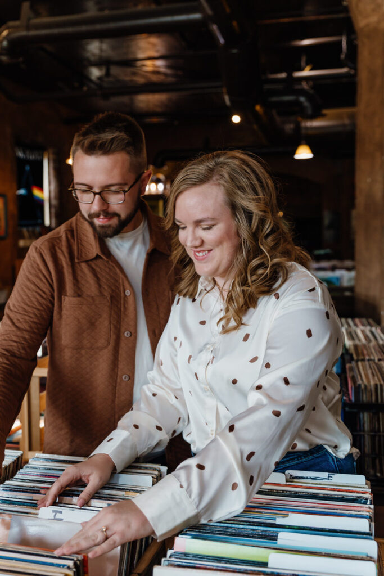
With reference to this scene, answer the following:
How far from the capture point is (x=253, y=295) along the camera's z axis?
1401mm

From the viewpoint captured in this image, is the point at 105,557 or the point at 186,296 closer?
the point at 105,557

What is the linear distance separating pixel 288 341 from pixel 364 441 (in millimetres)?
1240

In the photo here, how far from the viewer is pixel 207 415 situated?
1.48m

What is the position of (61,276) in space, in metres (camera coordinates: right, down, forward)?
(-0.44, -0.04, 1.86)

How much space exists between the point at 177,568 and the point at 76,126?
1326cm

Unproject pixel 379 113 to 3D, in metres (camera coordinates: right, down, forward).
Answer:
(1.58, -1.47, 4.65)

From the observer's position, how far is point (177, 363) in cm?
160

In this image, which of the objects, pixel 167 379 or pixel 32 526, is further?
pixel 167 379

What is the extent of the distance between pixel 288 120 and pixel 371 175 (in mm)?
7346

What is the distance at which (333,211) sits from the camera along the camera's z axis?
14.7 m

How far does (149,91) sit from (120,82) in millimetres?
2439

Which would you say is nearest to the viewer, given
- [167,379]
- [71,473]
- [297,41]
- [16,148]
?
[71,473]

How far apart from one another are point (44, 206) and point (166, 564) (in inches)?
477

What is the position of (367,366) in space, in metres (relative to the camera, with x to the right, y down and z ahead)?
(0.82, 0.37, 2.56)

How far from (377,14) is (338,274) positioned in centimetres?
409

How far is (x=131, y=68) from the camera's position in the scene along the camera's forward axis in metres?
10.1

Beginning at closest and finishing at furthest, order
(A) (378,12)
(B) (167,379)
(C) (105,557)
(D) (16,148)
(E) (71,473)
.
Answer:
1. (C) (105,557)
2. (E) (71,473)
3. (B) (167,379)
4. (A) (378,12)
5. (D) (16,148)

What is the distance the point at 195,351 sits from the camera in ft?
5.01

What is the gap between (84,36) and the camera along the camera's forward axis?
5828mm

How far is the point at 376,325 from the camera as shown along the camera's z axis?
12.3 ft

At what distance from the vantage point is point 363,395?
87.3 inches

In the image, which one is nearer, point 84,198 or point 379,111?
point 84,198
